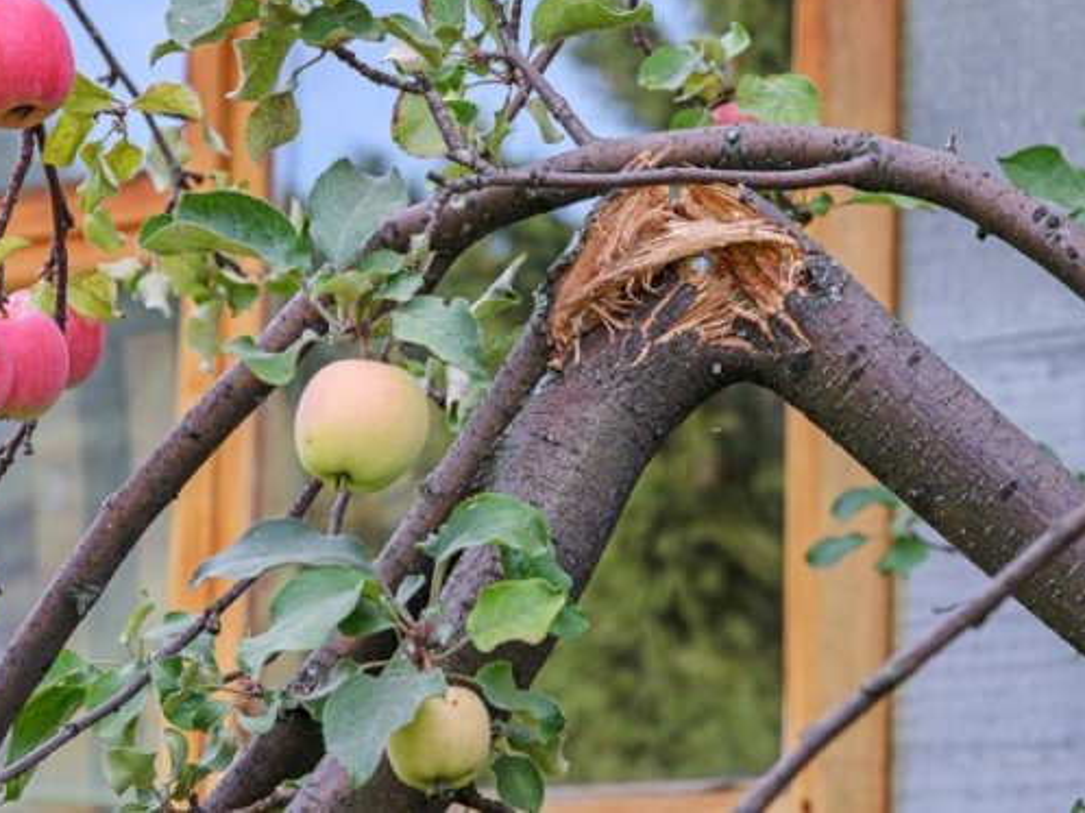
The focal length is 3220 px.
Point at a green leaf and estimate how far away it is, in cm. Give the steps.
Location: (282, 552)
Opposite edges: (192, 572), (360, 543)
Span in pixels = √((360 − 192)² + (572 − 543)²) = 170 px
Actual span ≈ 7.6 cm
Depth = focal length × actual span ÷ span in pixels = 3220 × 7.6 ÷ 170 = 144.0 cm
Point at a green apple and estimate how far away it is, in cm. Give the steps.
Location: (360, 423)
Opposite edges: (297, 450), (423, 397)
Span in pixels = √((423 − 297)² + (450 − 397)²) = 137 px
Actual span ≈ 6.4 cm
Depth = focal length × actual span ÷ span in pixels = 3220 × 6.4 ÷ 137 = 150.4 cm
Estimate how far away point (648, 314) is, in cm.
157.4
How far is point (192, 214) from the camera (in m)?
1.549
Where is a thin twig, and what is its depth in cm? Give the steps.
Location: (661, 177)
Opposite edges: (443, 181), (870, 164)
Span in pixels = √((870 − 443)² + (181 − 164)²) = 427 px
Actual span ≈ 19.8 cm
Depth = focal length × actual span ÷ span in pixels = 3220 × 19.8 ÷ 427 = 149.3 cm
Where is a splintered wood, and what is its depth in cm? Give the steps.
Location: (676, 269)
Opposite edges: (556, 288), (800, 251)
Span in pixels = √((800 − 556)² + (288 − 251)²) = 247 px
Actual span ≈ 12.0 cm
Depth = focal length × actual span ÷ span in pixels = 3220 × 12.0 ÷ 247 = 156.4 cm
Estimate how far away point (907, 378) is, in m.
1.530
